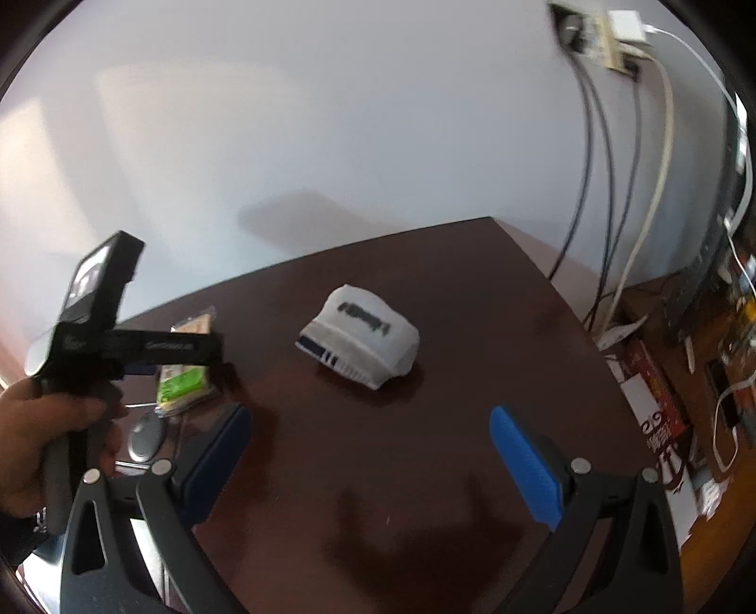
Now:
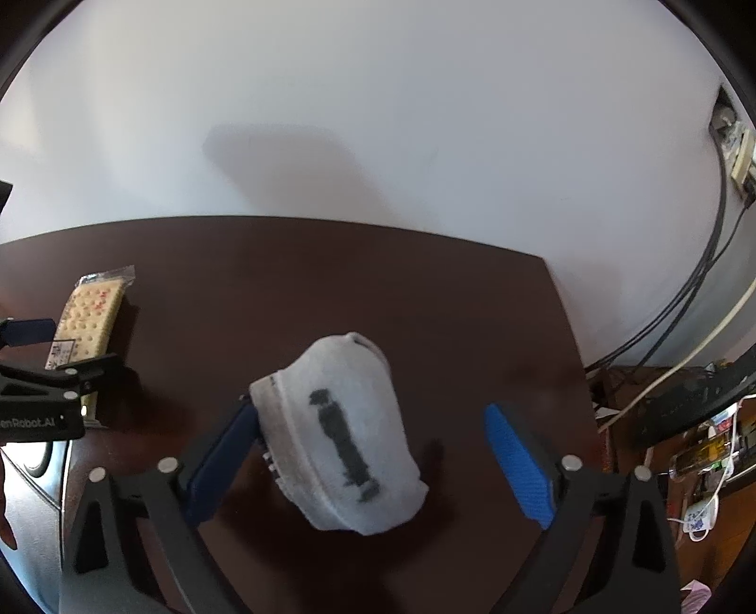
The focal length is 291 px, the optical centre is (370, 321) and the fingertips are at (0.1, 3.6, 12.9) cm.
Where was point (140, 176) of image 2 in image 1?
[202, 254]
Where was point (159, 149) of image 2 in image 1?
[212, 232]
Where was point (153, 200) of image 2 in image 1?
[218, 268]
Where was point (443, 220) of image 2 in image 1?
[407, 217]
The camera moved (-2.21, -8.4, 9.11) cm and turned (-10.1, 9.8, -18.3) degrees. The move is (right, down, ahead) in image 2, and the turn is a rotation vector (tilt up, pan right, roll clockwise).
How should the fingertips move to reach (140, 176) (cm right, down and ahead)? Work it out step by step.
In image 1: (202, 254)
Lens distortion: too large to triangulate
Depth by eye ≈ 16.7 cm
Right of the camera ≈ -19.8 cm
Down from the camera ≈ -12.5 cm
From the fingertips = (right, down, depth) - fingertips = (-19.8, -12.5, 16.7) - (0.1, 3.6, 12.9) = (-19.9, -16.1, 3.8) cm
Between the fingers? no
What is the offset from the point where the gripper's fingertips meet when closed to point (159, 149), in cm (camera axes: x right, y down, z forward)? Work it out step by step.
In image 1: (212, 232)
Lens distortion: too large to triangulate
Depth by eye ≈ 15.1 cm
Right of the camera ≈ -16.4 cm
Down from the camera ≈ -13.4 cm
From the fingertips = (right, down, depth) - fingertips = (-16.4, -13.4, 15.1) - (0.1, 3.6, 12.9) = (-16.5, -17.0, 2.2) cm
Between the fingers? no
